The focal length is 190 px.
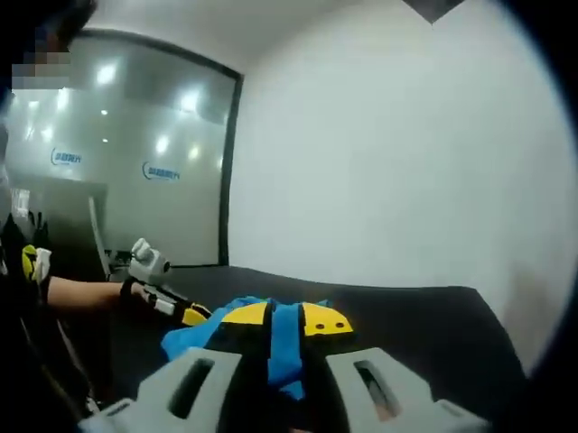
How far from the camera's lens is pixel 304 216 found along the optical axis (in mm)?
787

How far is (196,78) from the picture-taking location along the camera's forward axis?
987 millimetres

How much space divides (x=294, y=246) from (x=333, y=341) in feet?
2.47

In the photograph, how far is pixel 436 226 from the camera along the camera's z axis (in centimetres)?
43.6

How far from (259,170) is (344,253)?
0.63 m

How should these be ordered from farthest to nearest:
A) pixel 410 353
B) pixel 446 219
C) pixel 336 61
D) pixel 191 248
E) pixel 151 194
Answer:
pixel 191 248 → pixel 151 194 → pixel 336 61 → pixel 446 219 → pixel 410 353

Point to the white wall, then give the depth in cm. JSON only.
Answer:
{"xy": [378, 152], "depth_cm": 58.2}

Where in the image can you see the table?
[433,335]

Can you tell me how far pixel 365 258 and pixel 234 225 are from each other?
798 mm

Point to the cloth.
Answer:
(284, 347)

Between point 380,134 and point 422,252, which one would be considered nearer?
point 422,252

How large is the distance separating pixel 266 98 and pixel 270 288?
108.3cm

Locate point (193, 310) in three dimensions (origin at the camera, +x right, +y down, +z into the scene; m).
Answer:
(-0.161, 0.161, 0.266)

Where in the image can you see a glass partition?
(127,171)

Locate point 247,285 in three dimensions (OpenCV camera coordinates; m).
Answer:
(-0.141, 0.235, 0.608)

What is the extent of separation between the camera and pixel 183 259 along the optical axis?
96.6 cm

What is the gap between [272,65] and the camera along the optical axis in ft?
3.45

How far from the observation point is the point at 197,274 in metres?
0.71

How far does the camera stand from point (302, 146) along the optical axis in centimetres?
82.0

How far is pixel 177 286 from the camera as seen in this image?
496 mm

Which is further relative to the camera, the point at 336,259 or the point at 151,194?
the point at 151,194
